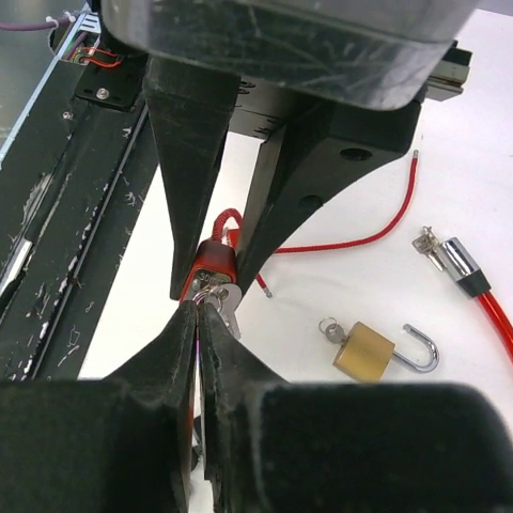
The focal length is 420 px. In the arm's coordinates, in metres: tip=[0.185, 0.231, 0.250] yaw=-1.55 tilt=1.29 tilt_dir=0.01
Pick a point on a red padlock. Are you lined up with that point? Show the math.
Red padlock: pixel (213, 267)
Going straight down, the gripper lands at: (197, 313)
Gap right in the image: about 0.006 m
Gap up in the image: about 0.020 m
Image right, in the arm's axes = (cos(yaw), sin(yaw)) = (cos(-1.55), sin(-1.55)) = (0.021, -1.000)
Image up, in the arm's axes = (-sin(yaw), cos(yaw)) = (1.000, 0.021)
Move = gap right * image right + gap up * image up = 0.006 * (0.021, -1.000) + 0.020 * (1.000, 0.021) = (0.020, -0.006) m
New position = tip + move = (0.185, 0.231) + (0.020, -0.006) = (0.205, 0.225) m
Length of the move = sqrt(0.020^2 + (-0.006)^2) = 0.021 m
Lined up (within 0.02 m)? 0.021 >= 0.02, so no
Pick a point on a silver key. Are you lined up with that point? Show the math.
Silver key: pixel (224, 298)
Going straight down, the gripper lands at: (197, 313)
Gap right in the image: about 0.011 m
Gap up in the image: about 0.010 m
Image right, in the arm's axes = (cos(yaw), sin(yaw)) = (cos(-1.55), sin(-1.55)) = (0.021, -1.000)
Image up, in the arm's axes = (-sin(yaw), cos(yaw)) = (1.000, 0.021)
Move = gap right * image right + gap up * image up = 0.011 * (0.021, -1.000) + 0.010 * (1.000, 0.021) = (0.010, -0.011) m
New position = tip + move = (0.185, 0.231) + (0.010, -0.011) = (0.195, 0.220) m
Length of the move = sqrt(0.010^2 + (-0.011)^2) = 0.015 m
Lined up (within 0.02 m)? 0.015 < 0.02, so yes
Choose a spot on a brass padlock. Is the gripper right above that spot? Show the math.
Brass padlock: pixel (364, 355)
Going straight down, the gripper lands at: (197, 313)
Gap right in the image: about 0.160 m
Gap up in the image: about 0.032 m (as if seen from straight overhead; perspective puts the point's pixel below the landing spot)
Image right, in the arm's axes = (cos(yaw), sin(yaw)) = (cos(-1.55), sin(-1.55)) = (0.021, -1.000)
Image up, in the arm's axes = (-sin(yaw), cos(yaw)) = (1.000, 0.021)
Move = gap right * image right + gap up * image up = 0.160 * (0.021, -1.000) + 0.032 * (1.000, 0.021) = (0.035, -0.159) m
New position = tip + move = (0.185, 0.231) + (0.035, -0.159) = (0.220, 0.072) m
Length of the move = sqrt(0.035^2 + (-0.159)^2) = 0.163 m
Lined up (within 0.02 m)? 0.163 >= 0.02, so no
